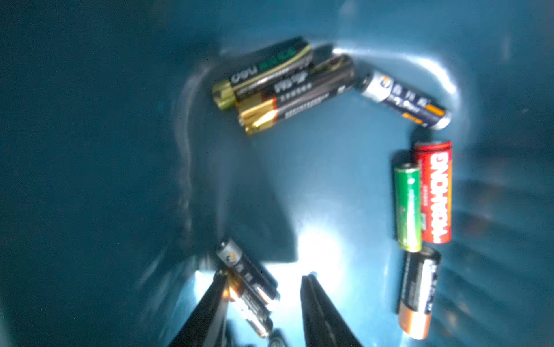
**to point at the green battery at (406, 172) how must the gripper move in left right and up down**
Right by 6.4 centimeters, up by 4.7 centimeters.

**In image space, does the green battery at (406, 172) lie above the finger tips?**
Yes.

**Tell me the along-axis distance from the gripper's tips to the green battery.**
Approximately 1.9 centimeters.

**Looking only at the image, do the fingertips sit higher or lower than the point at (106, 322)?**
Higher.

